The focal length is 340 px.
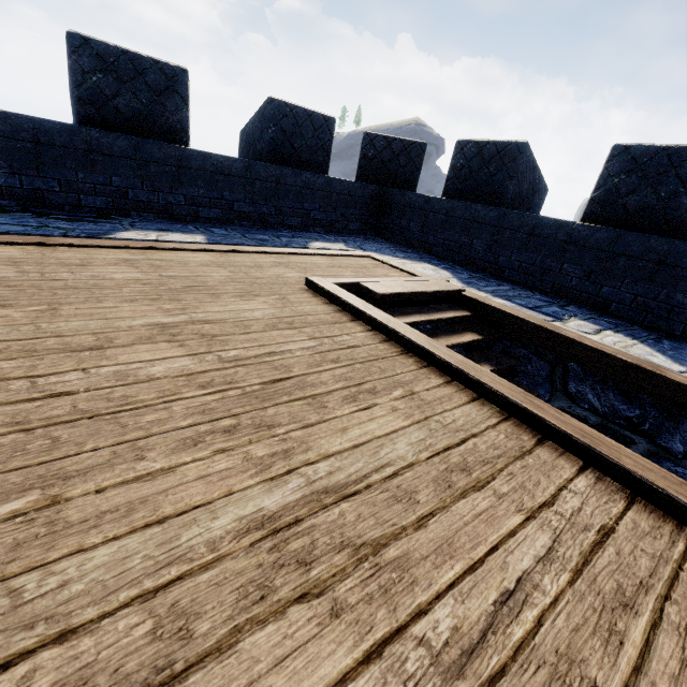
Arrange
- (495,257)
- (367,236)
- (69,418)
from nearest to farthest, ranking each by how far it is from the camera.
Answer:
(69,418), (495,257), (367,236)

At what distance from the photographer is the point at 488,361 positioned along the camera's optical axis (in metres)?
3.60

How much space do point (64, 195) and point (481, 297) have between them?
212 inches

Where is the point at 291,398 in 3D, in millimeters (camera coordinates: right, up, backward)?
(-249, -264, -1641)

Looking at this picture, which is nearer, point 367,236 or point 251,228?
point 251,228

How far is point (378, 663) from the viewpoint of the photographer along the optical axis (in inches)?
30.4

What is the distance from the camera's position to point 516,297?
449cm

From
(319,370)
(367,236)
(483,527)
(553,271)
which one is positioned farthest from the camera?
(367,236)

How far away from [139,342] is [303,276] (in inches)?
80.4

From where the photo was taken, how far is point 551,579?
1.03 m

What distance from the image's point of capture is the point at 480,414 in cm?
178

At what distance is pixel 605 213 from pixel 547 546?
5.02m

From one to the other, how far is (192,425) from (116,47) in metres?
5.49

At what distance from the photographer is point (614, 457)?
1.50 meters

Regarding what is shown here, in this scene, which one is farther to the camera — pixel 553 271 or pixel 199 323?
pixel 553 271

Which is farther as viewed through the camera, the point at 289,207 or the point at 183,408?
the point at 289,207

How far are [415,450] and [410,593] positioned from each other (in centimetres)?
58

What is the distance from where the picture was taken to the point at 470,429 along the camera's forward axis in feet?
5.41

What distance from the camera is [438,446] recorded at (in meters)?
1.50

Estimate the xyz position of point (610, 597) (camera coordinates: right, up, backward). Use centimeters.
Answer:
(78, -75, -101)

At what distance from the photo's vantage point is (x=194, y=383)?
1.60 metres

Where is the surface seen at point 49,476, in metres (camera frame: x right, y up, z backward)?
(-0.90, -0.40, -1.05)

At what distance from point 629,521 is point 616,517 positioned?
4 centimetres
